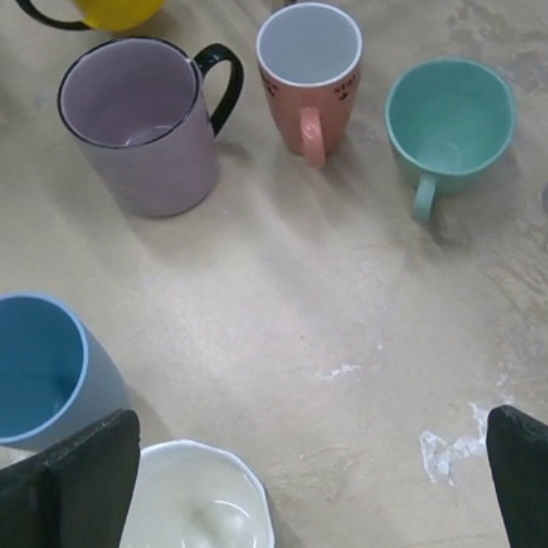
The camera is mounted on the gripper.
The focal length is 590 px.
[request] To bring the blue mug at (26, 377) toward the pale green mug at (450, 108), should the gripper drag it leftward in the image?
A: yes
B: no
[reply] B
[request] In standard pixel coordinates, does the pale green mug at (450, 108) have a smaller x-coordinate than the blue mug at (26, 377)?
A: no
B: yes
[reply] A
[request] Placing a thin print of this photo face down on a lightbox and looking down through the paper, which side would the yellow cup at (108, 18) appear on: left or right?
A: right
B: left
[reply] A
